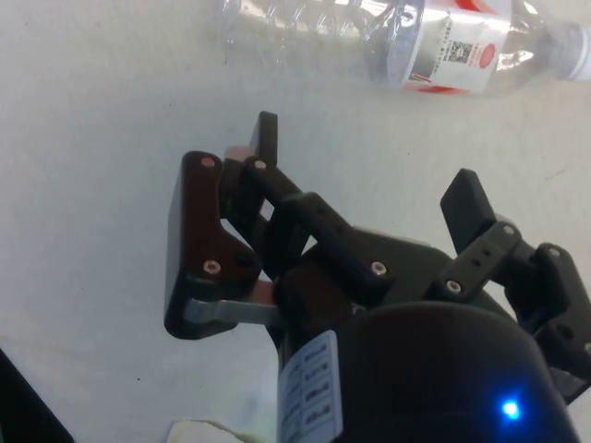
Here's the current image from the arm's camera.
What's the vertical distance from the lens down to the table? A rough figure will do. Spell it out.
thirty-six centimetres
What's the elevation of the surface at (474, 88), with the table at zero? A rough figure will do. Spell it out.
six centimetres
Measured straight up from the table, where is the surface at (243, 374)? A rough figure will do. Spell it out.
zero centimetres
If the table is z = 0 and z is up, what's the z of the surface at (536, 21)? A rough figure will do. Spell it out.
five centimetres
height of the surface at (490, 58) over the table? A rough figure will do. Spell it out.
six centimetres
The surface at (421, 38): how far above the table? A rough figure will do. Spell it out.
six centimetres
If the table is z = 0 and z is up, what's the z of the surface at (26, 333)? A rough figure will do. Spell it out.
zero centimetres
